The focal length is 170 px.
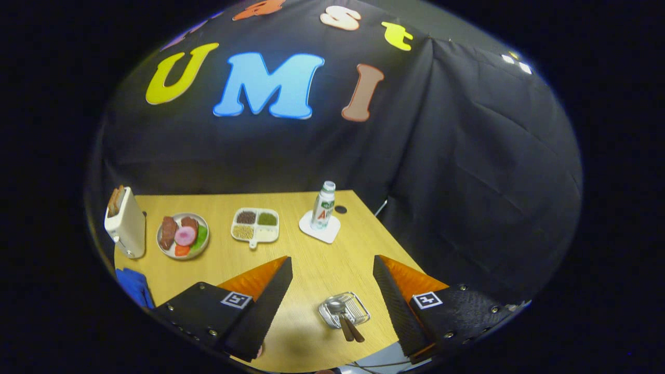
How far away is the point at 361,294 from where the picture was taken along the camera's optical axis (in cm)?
40.4

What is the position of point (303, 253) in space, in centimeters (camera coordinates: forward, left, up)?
(50.1, 10.7, -21.7)

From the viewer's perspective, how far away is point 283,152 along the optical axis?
0.62 m

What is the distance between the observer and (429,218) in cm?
79.7

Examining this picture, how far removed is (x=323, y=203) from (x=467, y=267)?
83.0cm

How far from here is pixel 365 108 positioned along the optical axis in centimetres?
62.5

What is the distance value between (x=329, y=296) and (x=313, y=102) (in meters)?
0.71

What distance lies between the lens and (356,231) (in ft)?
2.19

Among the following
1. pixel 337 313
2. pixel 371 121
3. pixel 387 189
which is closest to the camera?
pixel 337 313

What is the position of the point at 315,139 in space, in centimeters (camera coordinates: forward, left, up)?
(64.6, 8.7, 24.7)

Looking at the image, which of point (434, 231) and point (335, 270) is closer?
point (335, 270)

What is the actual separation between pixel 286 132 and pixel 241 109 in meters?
0.20

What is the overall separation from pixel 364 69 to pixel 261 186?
712 mm

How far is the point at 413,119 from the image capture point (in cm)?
75.1

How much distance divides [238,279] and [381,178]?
3.035 ft

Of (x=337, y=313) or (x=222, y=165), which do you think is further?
(x=222, y=165)

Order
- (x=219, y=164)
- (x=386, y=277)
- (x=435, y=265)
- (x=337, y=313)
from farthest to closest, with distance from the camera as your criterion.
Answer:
1. (x=435, y=265)
2. (x=219, y=164)
3. (x=337, y=313)
4. (x=386, y=277)

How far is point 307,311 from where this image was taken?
319mm

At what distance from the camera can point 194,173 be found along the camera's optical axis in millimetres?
487

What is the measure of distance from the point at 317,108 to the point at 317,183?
390mm

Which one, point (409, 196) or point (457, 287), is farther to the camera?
point (409, 196)

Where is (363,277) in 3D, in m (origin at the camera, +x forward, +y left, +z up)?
(0.464, -0.082, -0.297)

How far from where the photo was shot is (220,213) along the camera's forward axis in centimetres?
55.0
